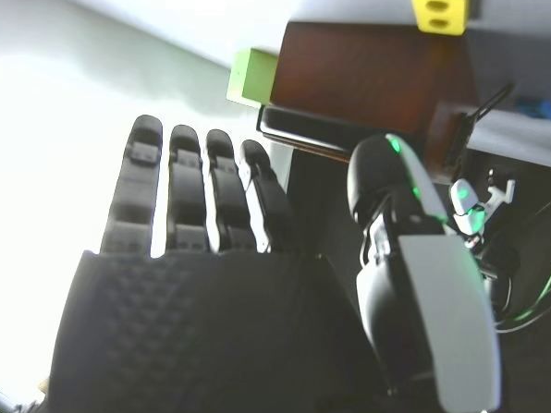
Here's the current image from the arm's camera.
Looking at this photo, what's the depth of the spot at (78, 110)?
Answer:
Its depth is about 38.0 centimetres.
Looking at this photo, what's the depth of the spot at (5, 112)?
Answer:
Its depth is about 34.1 centimetres.
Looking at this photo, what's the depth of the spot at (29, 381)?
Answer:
Its depth is about 48.1 centimetres.
